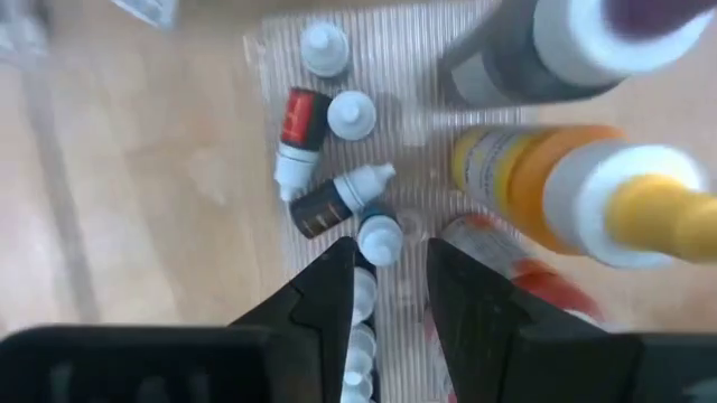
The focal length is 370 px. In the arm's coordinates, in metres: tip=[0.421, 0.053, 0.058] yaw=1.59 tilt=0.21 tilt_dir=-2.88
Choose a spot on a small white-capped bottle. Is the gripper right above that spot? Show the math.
Small white-capped bottle: pixel (379, 234)
Where the gripper would land: (387, 237)
Error right in the image ≈ -0.003 m
Error up in the image ≈ 0.001 m
Image right, in the arm's axes = (cos(yaw), sin(yaw)) = (cos(1.59), sin(1.59)) = (-0.019, 1.000)
Image up, in the arm's axes = (-sin(yaw), cos(yaw)) = (-1.000, -0.019)
Move = error right · image right + error up · image up = -0.003 · (-0.019, 1.000) + 0.001 · (-1.000, -0.019) = (-0.001, -0.003) m
Target = tip + move = (0.421, 0.053) + (-0.001, -0.003) = (0.420, 0.050) m
Length of the move = √((-0.001)² + (-0.003)²) = 0.003 m
Lined up (within 0.02 m)? 0.003 < 0.02, so yes
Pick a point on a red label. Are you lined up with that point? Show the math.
Red label: pixel (298, 113)
Where the gripper would land: (387, 237)
Error right in the image ≈ -0.035 m
Error up in the image ≈ 0.047 m
Image right, in the arm's axes = (cos(yaw), sin(yaw)) = (cos(1.59), sin(1.59)) = (-0.019, 1.000)
Image up, in the arm's axes = (-sin(yaw), cos(yaw)) = (-1.000, -0.019)
Move = error right · image right + error up · image up = -0.035 · (-0.019, 1.000) + 0.047 · (-1.000, -0.019) = (-0.046, -0.036) m
Target = tip + move = (0.421, 0.053) + (-0.046, -0.036) = (0.375, 0.017) m
Length of the move = √((-0.046)² + (-0.036)²) = 0.058 m
Lined up (within 0.02 m)? 0.058 ≥ 0.02, so no
